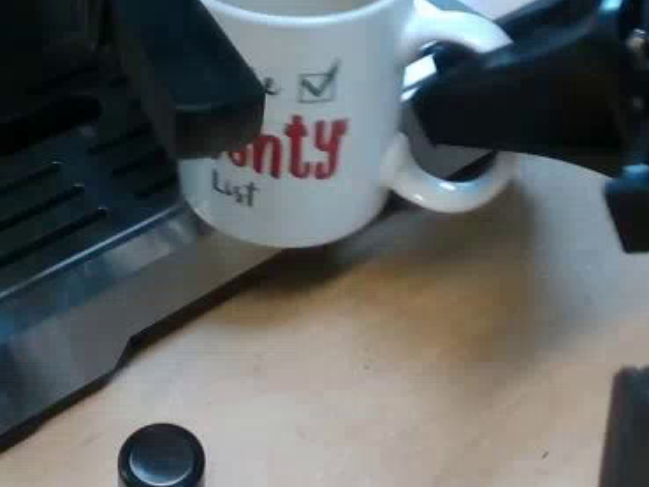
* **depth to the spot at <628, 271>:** 47 centimetres
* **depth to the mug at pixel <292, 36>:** 31 centimetres
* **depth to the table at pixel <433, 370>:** 42 centimetres
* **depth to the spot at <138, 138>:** 41 centimetres
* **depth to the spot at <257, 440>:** 38 centimetres
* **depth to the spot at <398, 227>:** 47 centimetres
